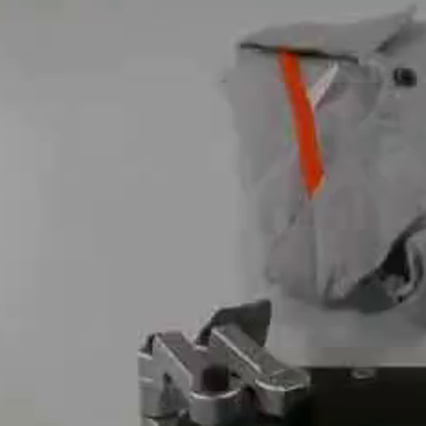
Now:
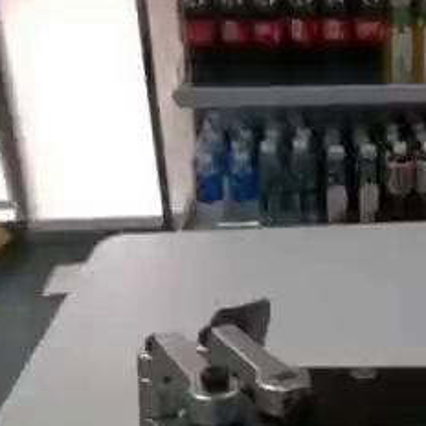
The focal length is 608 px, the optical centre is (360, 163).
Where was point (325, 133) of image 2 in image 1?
out of view
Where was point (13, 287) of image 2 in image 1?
out of view
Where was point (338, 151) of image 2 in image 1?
out of view
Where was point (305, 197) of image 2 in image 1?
out of view
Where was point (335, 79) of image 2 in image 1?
out of view
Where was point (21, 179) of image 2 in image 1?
out of view
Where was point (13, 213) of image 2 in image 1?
out of view
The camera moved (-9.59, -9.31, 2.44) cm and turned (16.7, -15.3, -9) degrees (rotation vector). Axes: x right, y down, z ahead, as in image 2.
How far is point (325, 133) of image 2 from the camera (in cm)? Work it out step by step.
Same point in image 1: out of view, so can't triangulate
Estimated depth: about 146.6 cm
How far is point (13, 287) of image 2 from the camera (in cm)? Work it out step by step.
Same point in image 1: out of view, so can't triangulate
Estimated depth: about 183.7 cm
